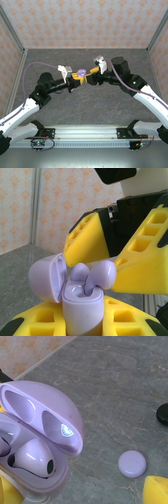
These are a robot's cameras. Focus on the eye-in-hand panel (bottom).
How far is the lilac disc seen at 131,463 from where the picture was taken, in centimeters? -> Maybe 43.5 cm.
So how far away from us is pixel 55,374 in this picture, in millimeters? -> I'd estimate 657 mm.
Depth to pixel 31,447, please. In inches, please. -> Its depth is about 4.1 in.
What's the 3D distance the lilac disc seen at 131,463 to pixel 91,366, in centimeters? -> They're about 30.1 cm apart.
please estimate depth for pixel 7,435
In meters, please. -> Close to 0.109 m.
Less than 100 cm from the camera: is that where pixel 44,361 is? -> Yes.
